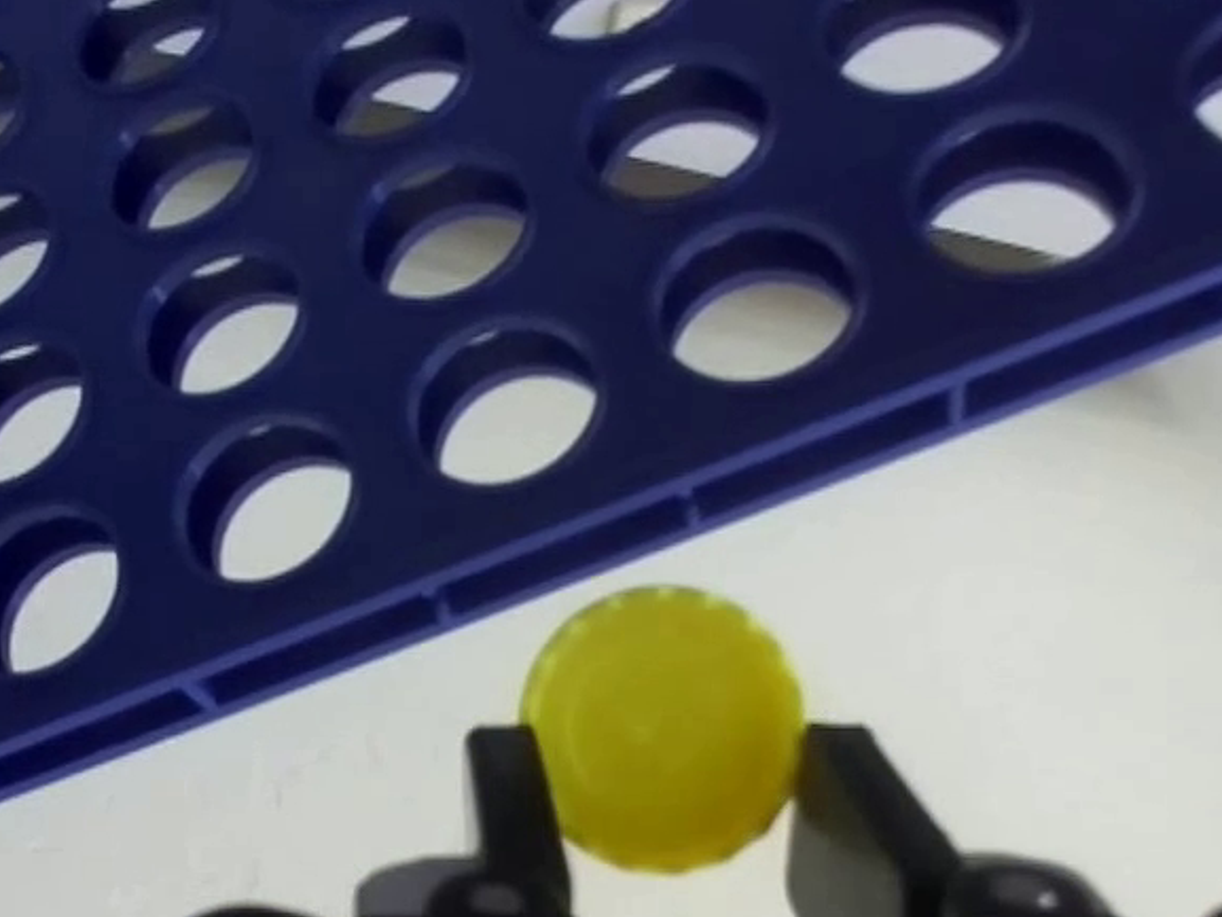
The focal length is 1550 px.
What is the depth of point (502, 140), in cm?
22.0
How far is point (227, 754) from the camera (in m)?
0.39
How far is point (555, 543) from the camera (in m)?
0.20
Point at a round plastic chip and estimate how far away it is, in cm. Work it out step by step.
Location: (666, 697)
Edges: (620, 593), (717, 860)
Span in pixels = √((717 - 620)² + (860 - 593)²) = 284 px
Actual span ≈ 3.0 cm
Depth = focal length · actual span / span in pixels = 1550 · 3.0 / 284 = 16.4 cm
